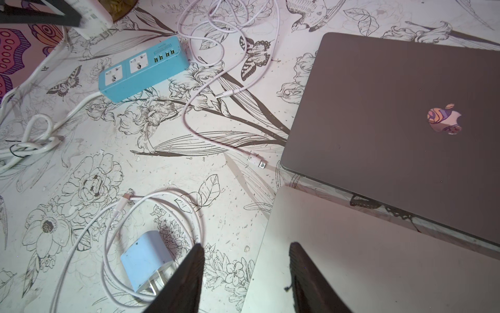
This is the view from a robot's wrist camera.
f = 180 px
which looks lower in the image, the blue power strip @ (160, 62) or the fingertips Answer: The fingertips.
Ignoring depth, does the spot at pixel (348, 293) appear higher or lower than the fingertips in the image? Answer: Lower.
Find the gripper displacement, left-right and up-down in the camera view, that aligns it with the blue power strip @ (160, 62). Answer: Left by 147 millimeters, up by 84 millimeters.
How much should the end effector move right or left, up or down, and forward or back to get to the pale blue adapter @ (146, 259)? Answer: Left by 110 millimeters, down by 96 millimeters, forward by 62 millimeters.
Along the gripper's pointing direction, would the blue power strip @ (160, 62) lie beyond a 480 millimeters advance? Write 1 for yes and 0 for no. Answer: 0
